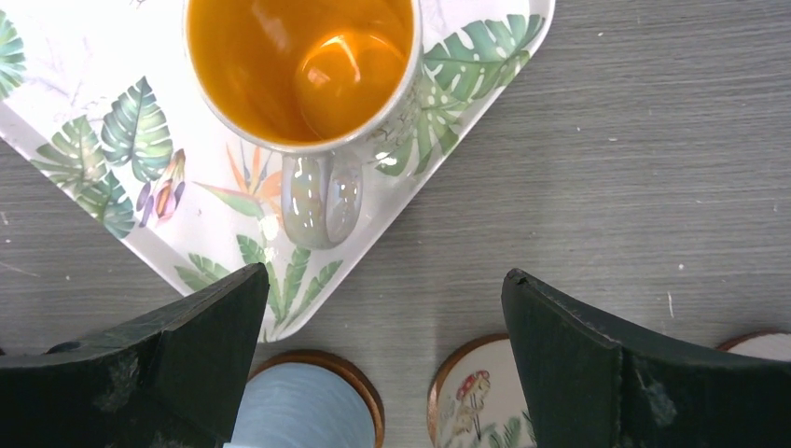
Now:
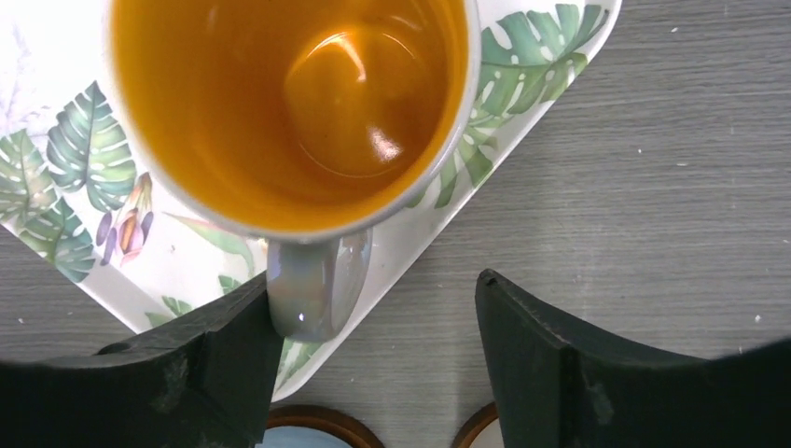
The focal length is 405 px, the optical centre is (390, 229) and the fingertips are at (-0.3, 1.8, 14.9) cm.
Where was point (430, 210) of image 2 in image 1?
[409, 177]
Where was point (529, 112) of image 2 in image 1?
[486, 96]
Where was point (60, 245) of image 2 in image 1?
[107, 209]
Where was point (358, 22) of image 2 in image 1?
[352, 27]
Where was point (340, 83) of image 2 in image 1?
[339, 73]
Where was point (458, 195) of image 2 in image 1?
[431, 164]
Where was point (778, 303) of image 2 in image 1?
[697, 254]
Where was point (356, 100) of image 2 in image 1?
[350, 85]
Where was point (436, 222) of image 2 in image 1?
[413, 187]
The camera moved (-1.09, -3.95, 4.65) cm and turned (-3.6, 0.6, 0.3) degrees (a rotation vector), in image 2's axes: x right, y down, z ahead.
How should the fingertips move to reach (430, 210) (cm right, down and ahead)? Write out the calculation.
In image 1: (409, 177)
Lens distortion: small
With the camera's turn undone = (409, 177) rotated by (3.6, -0.6, -0.3) degrees = (405, 151)
Parallax in y = 151 - 210 = -59 px
Pixels from centre = 151 - 229 = -78 px
Depth = (focal length * move down - pixels from centre * move ahead) / parallax = (405 * (-3.95) - (-78) * 4.65) / (-59) = (-1599.75 - (-362.7)) / (-59) = -1237.05 / (-59) = 21.0 cm
Right of the camera = (x - centre x) * depth / focal length = (430 - 390) * 21.0 / 405 = 2.1 cm
Down from the camera = (y - centre y) * depth / focal length = (210 - 229) * 21.0 / 405 = -1.0 cm
From the fingertips = (right, down, depth) - fingertips = (2.1, -1.0, 21.0) - (-0.3, 1.8, 14.9) = (2.4, -2.8, 6.1) cm
Would closing now pinch that exact spot? no
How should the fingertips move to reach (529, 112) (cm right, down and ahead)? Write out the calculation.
In image 1: (486, 96)
Lens distortion: small
With the camera's turn undone = (486, 96) rotated by (3.6, -0.6, -0.3) degrees = (483, 67)
Parallax in x = 483 - 529 = -46 px
Pixels from centre = 483 - 390 = 93 px
Depth = (focal length * move right - pixels from centre * move ahead) / parallax = (405 * (-1.09) - 93 * 4.65) / (-46) = (-441.45 - 432.45) / (-46) = -873.9 / (-46) = 19.0 cm
Right of the camera = (x - centre x) * depth / focal length = (529 - 390) * 19.0 / 405 = 6.5 cm
Down from the camera = (y - centre y) * depth / focal length = (112 - 229) * 19.0 / 405 = -5.5 cm
From the fingertips = (right, down, depth) - fingertips = (6.5, -5.5, 19.0) - (-0.3, 1.8, 14.9) = (6.8, -7.3, 4.1) cm
Would closing now pinch that exact spot? no
